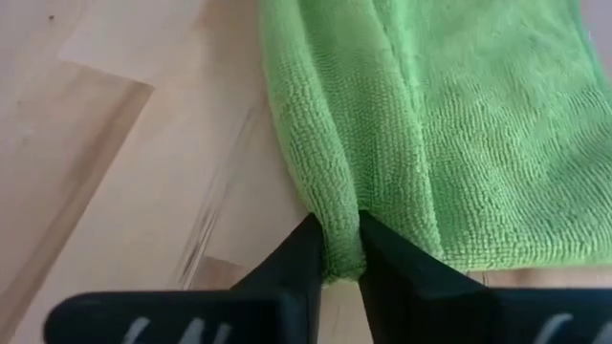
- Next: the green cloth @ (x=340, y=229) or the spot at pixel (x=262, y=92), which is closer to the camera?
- Should be the green cloth @ (x=340, y=229).
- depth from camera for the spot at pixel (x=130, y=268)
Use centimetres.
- It's roughly 8.9 cm from the lens.
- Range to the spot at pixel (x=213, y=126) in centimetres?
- I'd estimate 10.7 cm.
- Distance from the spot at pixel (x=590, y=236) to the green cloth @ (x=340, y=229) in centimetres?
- roughly 9.3 cm
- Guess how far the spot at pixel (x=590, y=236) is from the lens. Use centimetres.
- It's about 11.0 cm away.
